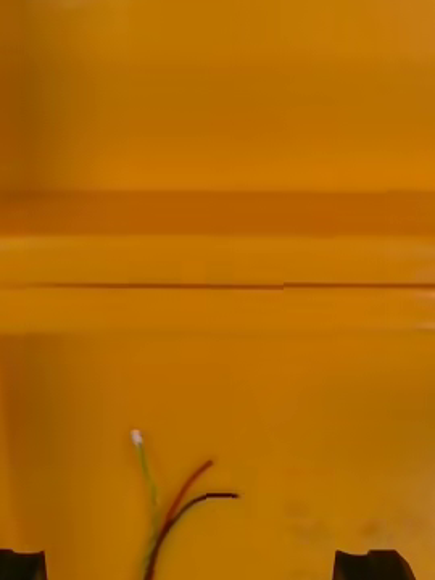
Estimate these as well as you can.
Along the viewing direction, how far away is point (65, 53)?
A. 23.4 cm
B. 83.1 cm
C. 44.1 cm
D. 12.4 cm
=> A
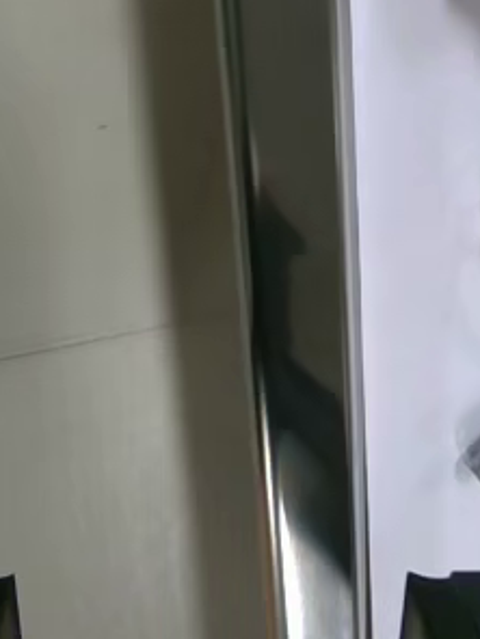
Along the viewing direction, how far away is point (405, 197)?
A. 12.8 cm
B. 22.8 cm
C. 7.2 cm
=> A
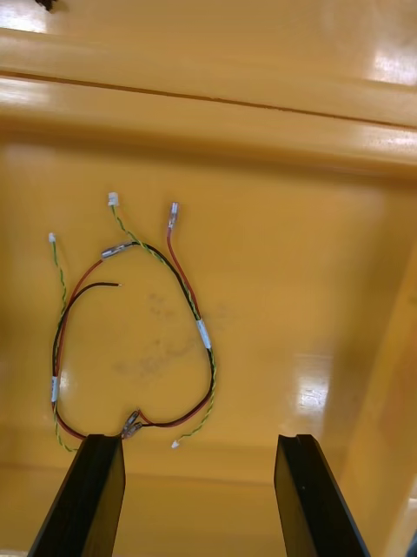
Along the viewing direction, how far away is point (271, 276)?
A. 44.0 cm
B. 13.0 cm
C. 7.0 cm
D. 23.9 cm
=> D
